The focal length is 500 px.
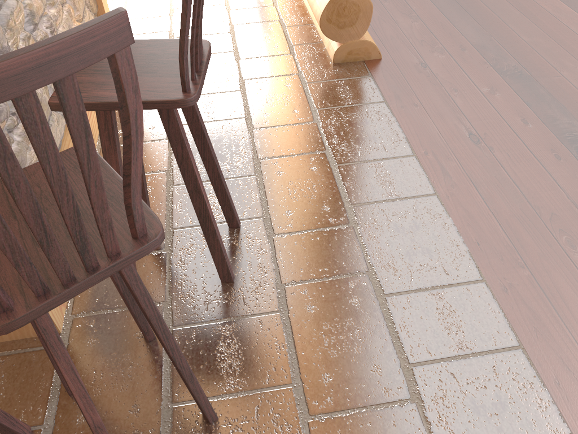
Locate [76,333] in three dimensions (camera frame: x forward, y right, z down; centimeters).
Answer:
(187, -79, 43)

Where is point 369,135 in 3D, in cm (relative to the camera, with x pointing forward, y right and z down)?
(269, 44, -44)

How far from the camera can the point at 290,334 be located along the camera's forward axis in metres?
1.84

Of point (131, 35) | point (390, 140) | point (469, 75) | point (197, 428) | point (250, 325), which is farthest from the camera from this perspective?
point (469, 75)

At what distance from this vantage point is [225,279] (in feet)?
6.57

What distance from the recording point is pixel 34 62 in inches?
24.6

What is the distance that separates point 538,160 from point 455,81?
815 mm

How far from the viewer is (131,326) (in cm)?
188

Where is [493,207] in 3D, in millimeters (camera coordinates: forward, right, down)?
(2275, 927, -42)

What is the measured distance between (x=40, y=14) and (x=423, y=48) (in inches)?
91.6

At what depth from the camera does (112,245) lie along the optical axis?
975 mm

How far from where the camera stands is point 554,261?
204 centimetres

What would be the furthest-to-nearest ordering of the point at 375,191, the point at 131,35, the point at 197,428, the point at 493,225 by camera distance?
the point at 375,191 → the point at 493,225 → the point at 197,428 → the point at 131,35

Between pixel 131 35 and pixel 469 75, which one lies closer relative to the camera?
pixel 131 35

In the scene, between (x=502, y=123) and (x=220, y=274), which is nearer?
(x=220, y=274)

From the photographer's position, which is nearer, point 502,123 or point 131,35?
point 131,35

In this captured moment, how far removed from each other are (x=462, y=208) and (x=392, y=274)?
53 cm

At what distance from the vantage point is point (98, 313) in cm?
193

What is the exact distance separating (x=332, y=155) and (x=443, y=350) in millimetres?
1174

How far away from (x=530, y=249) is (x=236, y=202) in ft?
4.27

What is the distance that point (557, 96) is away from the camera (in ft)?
9.54

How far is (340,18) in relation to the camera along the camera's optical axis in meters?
3.06

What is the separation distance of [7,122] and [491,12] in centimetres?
341
